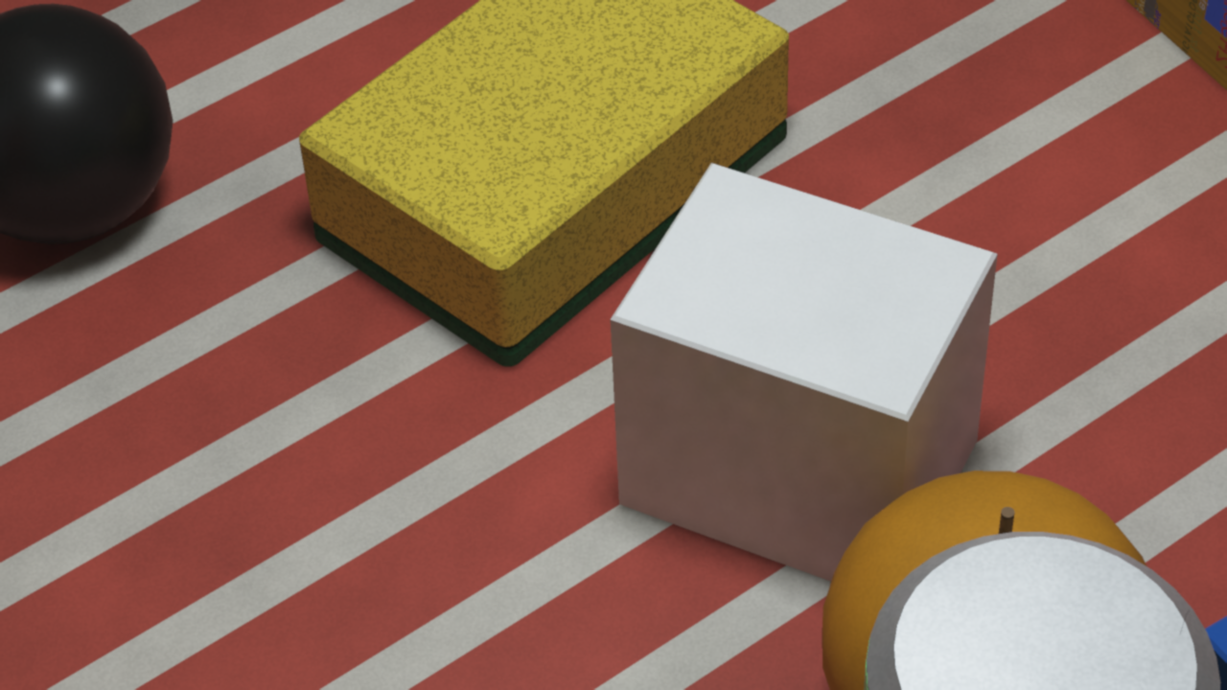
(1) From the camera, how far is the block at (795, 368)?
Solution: 53.9 cm
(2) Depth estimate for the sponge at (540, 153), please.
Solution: 61.9 cm
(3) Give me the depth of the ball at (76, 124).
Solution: 61.5 cm
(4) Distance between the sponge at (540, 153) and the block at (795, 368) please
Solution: 10.8 cm
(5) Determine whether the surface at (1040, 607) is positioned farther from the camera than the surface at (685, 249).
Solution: no
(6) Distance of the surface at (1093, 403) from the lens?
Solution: 61.1 cm
